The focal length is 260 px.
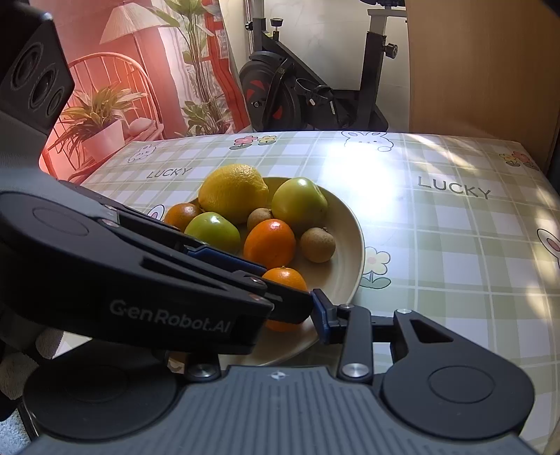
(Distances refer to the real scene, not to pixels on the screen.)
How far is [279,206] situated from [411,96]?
40.8 centimetres

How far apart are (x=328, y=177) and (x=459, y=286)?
0.180 meters

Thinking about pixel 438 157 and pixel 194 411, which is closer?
pixel 194 411

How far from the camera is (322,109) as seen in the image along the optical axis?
38.03 inches

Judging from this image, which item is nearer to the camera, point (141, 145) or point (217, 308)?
point (217, 308)

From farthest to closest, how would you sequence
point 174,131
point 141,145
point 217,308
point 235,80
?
point 235,80 → point 174,131 → point 141,145 → point 217,308

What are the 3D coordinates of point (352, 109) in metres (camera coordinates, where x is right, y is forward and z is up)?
(0.281, 0.876, 0.459)

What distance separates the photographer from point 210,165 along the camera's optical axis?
368 mm

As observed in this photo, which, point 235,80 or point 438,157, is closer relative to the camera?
point 438,157

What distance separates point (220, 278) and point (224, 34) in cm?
119.1

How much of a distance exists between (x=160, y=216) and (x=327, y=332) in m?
0.268

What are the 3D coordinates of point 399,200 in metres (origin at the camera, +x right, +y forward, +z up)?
(0.118, 0.236, 0.031)

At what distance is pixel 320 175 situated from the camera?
291 mm

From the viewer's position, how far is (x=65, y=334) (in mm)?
191

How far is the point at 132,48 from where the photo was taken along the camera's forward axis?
555 mm

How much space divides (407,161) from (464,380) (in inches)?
11.51

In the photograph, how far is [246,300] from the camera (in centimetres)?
7.9

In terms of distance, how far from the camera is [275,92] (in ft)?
3.387

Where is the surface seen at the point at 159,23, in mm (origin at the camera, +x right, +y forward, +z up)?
(-390, 587, 683)

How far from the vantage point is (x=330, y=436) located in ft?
0.113

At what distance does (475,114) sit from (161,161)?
0.571 m

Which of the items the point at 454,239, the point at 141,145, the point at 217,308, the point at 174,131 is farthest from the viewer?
the point at 174,131

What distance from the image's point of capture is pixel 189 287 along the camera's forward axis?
6.6 cm
